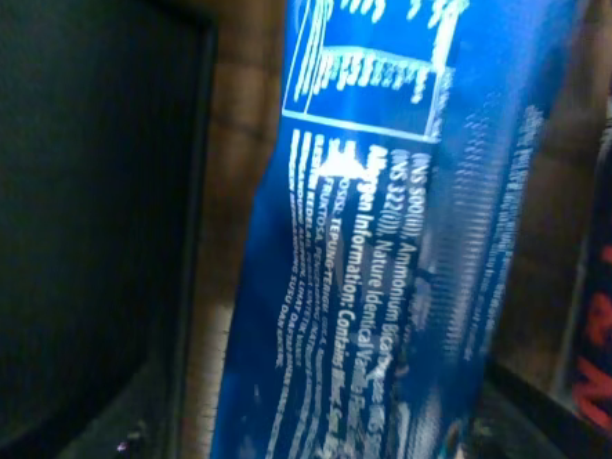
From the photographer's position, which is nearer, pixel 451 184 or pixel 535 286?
pixel 451 184

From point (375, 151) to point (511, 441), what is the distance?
4.7 cm

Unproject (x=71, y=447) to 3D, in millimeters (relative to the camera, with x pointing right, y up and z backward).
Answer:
(-32, -30, -61)

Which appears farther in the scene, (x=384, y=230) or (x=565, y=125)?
(x=565, y=125)

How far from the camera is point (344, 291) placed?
6.6 centimetres

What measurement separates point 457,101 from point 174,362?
93 mm

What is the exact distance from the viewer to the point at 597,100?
0.084m

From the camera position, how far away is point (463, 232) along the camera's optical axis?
64mm

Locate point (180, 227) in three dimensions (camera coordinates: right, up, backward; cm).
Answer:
(-3.1, 0.1, -10.9)

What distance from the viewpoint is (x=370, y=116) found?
6.0 cm

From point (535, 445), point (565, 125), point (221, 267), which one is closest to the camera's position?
point (535, 445)

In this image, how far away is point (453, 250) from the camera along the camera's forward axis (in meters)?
0.065

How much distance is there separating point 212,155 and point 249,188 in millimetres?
12

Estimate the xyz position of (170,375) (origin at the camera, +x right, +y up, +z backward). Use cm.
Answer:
(-3.4, -3.7, -11.4)

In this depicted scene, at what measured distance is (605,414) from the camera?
0.070 meters

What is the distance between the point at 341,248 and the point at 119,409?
4.7 centimetres

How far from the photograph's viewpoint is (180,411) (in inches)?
4.71

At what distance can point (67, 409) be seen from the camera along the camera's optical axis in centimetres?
6.9

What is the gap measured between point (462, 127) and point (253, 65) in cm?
5.6

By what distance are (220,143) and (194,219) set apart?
20mm

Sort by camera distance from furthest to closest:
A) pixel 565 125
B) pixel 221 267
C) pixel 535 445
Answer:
1. pixel 221 267
2. pixel 565 125
3. pixel 535 445

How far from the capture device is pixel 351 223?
6.3 cm

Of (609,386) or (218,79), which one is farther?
(218,79)
